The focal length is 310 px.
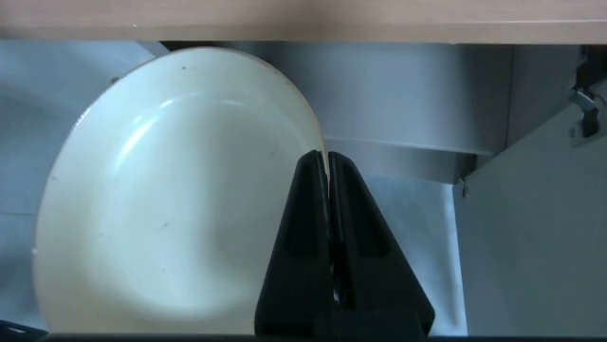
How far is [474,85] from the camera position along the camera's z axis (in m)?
0.504

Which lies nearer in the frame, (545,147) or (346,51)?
(545,147)

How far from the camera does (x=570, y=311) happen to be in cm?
30.6

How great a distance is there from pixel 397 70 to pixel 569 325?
0.423 metres

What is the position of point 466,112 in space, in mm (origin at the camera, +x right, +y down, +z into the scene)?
(266, -94, 500)

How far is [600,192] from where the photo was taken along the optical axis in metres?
0.261

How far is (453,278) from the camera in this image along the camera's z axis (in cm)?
81.9

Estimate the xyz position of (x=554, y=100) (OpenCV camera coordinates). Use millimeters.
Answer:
(288, -80, 351)

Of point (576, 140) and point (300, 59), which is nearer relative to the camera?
point (576, 140)

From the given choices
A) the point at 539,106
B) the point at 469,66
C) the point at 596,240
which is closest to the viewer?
the point at 596,240

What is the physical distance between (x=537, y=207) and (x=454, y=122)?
0.189 m

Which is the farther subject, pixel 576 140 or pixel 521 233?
pixel 521 233

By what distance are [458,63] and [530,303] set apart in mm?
375

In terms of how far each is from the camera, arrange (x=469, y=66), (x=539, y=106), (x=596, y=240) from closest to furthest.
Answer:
(x=596, y=240) → (x=539, y=106) → (x=469, y=66)

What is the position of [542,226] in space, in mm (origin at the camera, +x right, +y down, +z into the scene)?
(275, 64, 351)

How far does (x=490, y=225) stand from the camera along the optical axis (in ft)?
1.679

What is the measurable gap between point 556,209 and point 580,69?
0.141 metres

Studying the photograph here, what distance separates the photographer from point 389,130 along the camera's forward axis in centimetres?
53.8

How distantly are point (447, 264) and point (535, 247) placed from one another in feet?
1.635

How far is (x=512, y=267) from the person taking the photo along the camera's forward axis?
17.16 inches

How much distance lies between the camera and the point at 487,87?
49.6 cm

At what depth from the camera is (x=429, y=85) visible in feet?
1.735

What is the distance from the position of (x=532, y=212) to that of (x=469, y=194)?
257mm
